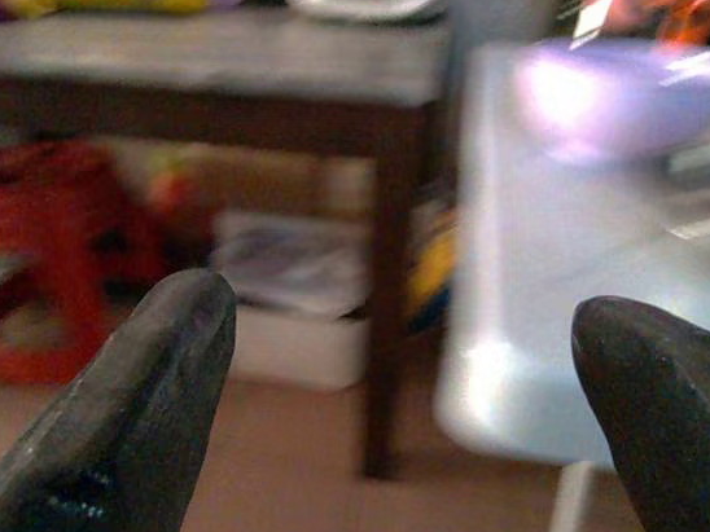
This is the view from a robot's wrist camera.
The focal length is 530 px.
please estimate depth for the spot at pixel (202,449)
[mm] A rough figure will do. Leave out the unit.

86

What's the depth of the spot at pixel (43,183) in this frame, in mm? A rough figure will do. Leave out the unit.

951

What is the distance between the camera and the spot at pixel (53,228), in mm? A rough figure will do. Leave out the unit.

935

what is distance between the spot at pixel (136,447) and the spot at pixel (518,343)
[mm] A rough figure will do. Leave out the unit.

159

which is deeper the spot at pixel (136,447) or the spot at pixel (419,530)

spot at pixel (419,530)

